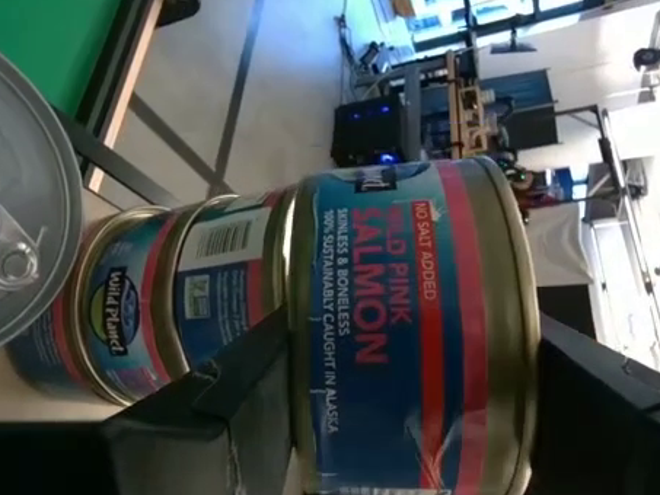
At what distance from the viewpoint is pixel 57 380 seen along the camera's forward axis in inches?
7.45

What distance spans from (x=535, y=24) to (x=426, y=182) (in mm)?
4919

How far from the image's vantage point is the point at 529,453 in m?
0.085

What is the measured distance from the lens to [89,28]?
1.398ft

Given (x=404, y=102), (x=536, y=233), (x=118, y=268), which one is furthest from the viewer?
(x=536, y=233)

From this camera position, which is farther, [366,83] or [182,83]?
[366,83]

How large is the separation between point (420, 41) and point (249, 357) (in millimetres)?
4815

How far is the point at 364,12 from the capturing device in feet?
13.467

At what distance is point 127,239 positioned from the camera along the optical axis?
181mm

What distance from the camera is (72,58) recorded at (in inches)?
16.07

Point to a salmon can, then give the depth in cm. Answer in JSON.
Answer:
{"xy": [404, 326], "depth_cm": 8.5}

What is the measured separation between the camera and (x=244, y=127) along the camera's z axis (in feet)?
7.341

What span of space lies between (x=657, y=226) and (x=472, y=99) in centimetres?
201.4

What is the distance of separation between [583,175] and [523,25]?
148.0 centimetres

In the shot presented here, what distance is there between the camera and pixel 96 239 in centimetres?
18.7

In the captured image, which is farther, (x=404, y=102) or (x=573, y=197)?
(x=573, y=197)

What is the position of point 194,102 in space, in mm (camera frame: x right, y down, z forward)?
(-534, -576, 1923)

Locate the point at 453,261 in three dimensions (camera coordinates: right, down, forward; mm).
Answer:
(23, 3, 86)
